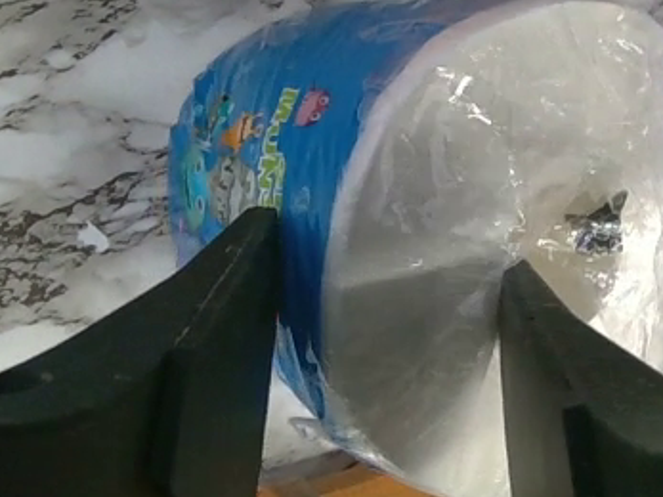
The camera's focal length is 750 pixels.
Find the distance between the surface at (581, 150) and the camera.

0.141 m

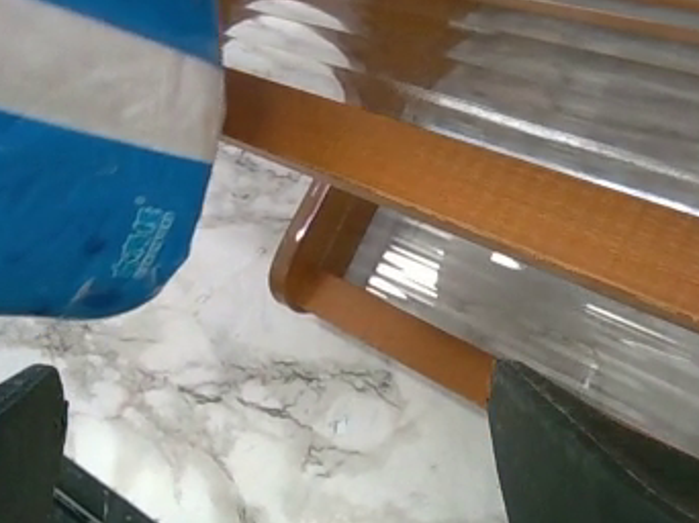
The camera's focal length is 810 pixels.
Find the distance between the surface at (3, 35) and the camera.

0.148 m

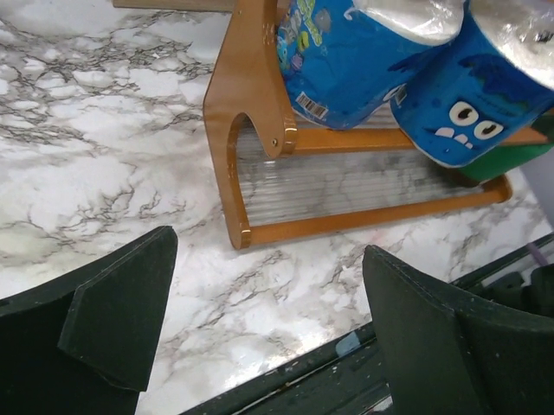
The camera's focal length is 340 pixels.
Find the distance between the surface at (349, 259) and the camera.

0.438 m

